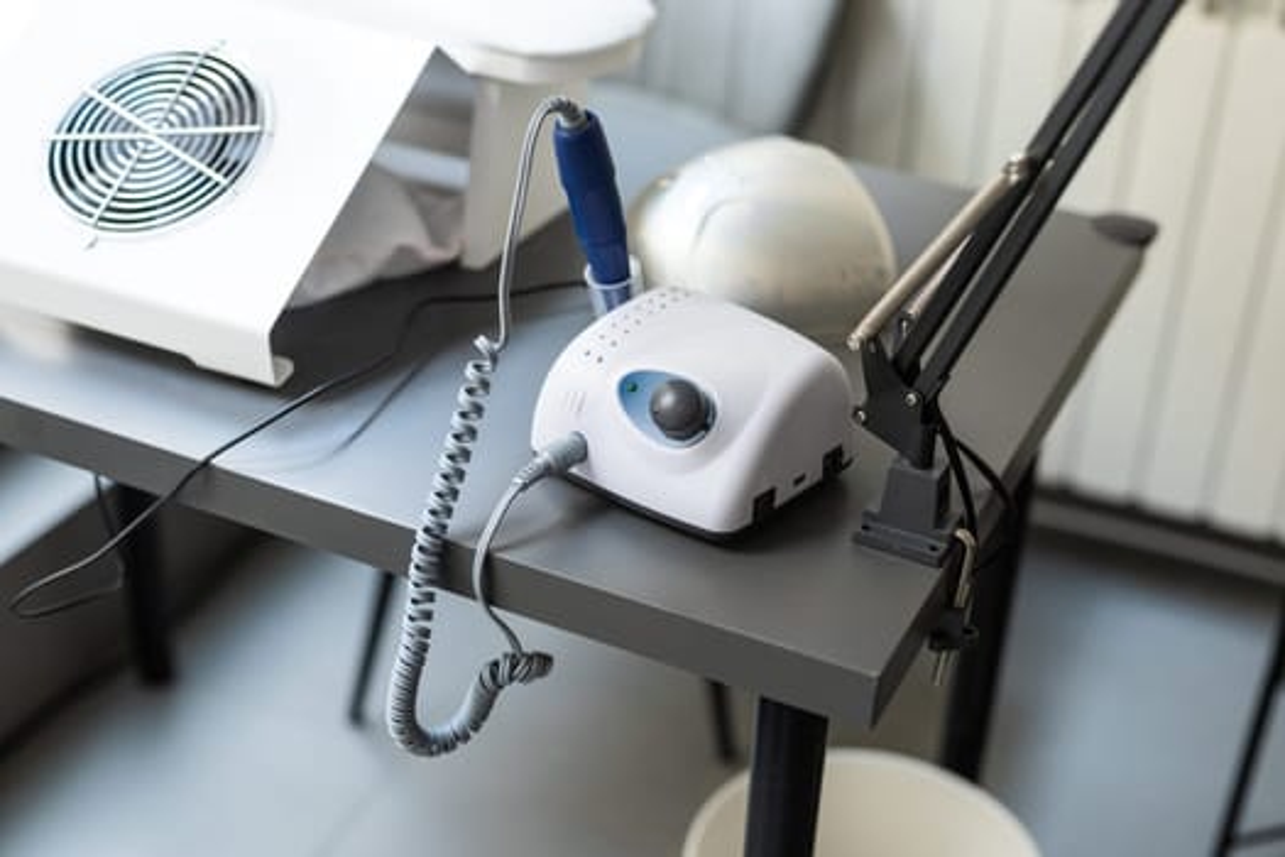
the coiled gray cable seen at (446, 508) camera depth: 124.3 centimeters
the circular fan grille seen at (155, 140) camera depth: 138.1 centimeters
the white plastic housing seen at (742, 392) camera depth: 124.2 centimeters
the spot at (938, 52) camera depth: 202.3 centimeters
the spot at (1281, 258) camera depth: 197.9 centimeters
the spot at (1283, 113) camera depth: 192.4 centimeters
